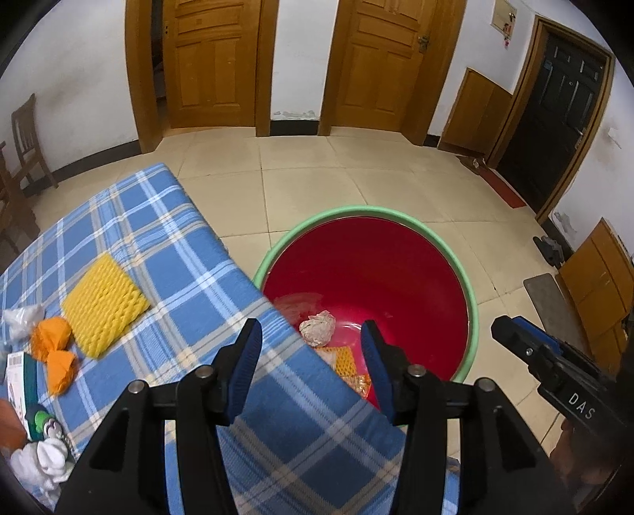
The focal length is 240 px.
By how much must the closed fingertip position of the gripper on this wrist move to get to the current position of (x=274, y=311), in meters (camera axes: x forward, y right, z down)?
(0.047, -0.030, 0.002)

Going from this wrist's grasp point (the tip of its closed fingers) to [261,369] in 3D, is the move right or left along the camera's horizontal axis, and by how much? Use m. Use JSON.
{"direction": "left", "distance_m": 0.035}

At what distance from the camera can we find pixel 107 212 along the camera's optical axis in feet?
0.730

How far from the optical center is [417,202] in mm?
1267

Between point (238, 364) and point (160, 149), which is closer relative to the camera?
point (238, 364)

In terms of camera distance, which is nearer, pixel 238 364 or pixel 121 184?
pixel 238 364

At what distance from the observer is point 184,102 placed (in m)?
1.437

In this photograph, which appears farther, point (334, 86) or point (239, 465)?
point (334, 86)

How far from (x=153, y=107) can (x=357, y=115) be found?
5.371ft

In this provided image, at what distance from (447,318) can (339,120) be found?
1.957 metres

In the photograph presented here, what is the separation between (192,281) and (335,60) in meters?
1.699

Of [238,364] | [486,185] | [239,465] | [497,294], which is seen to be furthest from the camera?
[486,185]

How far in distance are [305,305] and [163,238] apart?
263 mm

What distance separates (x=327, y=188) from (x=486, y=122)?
190.4 cm

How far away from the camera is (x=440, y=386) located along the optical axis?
0.065 m

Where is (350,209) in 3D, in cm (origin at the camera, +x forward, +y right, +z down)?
(28.6, 4.4, -6.3)

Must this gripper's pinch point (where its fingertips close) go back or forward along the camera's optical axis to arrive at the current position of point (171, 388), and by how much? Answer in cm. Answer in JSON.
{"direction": "back", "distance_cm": 6.3}

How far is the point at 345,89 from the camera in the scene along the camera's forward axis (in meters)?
1.552

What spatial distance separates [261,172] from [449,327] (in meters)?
1.245

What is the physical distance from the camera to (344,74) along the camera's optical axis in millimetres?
1442

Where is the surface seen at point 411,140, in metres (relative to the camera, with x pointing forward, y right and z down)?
(1.872, 0.875, -1.089)

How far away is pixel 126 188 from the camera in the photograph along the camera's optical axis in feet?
0.831

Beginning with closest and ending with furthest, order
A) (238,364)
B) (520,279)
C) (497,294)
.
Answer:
(238,364), (497,294), (520,279)

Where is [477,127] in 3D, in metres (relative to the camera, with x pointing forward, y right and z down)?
(1.683, 1.567, -1.293)

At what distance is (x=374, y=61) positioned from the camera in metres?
1.374

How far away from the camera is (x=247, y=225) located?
100.4 cm

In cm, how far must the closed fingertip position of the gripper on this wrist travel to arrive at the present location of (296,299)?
24.3
